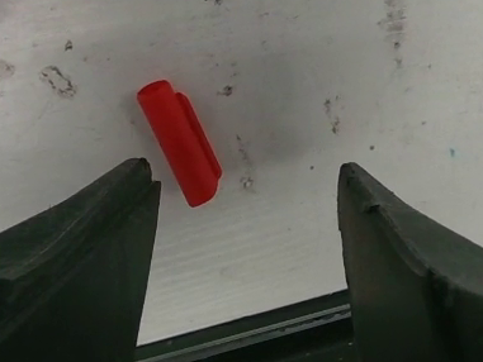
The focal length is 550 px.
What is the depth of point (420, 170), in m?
0.211
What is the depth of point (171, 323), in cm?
20.8
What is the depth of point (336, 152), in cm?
19.8
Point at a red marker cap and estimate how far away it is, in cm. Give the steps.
Location: (165, 105)
Edges: (154, 83), (211, 198)
Apparent size = sqrt((211 - 154)^2 + (198 - 83)^2) = 128 px
Actual size: about 4.3 cm
Depth = focal length * actual size / apparent size = 550 * 4.3 / 128 = 18.5 cm
